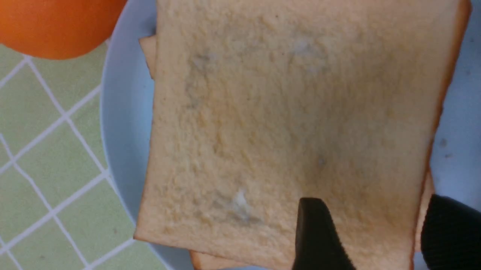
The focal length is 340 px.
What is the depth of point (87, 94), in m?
0.194
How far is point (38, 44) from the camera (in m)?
0.156
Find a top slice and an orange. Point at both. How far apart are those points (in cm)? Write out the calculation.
Top slice: at (263, 112), depth ≈ 13.4 cm
Orange: at (56, 22), depth ≈ 15.0 cm
Gap across the image ≈ 9.9 cm
Depth gap = 15.0 - 13.4 = 1.6 cm
Total distance = sqrt(gap across the image^2 + depth gap^2) = sqrt(9.9^2 + 1.6^2) = 10.0 cm
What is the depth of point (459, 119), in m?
0.146
